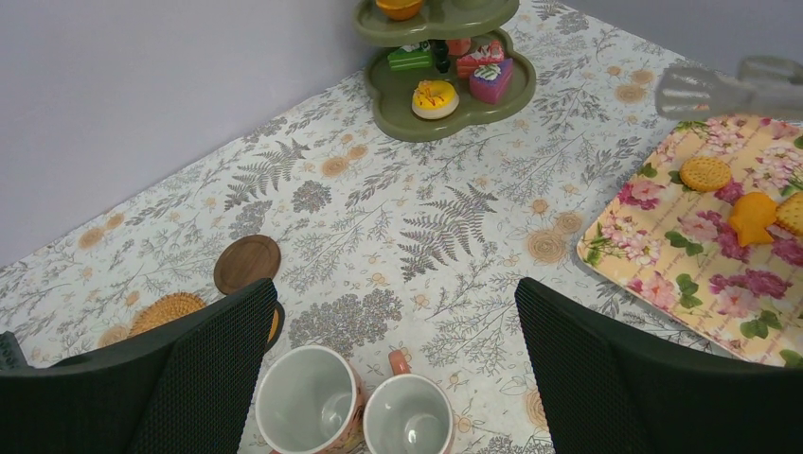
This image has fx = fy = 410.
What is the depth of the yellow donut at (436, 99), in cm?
59.7
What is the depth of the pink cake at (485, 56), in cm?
60.2
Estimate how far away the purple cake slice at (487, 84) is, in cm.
57.8
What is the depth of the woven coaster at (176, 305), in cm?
49.9
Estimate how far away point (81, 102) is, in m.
0.528
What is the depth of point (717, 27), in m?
0.581
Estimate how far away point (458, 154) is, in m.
0.558
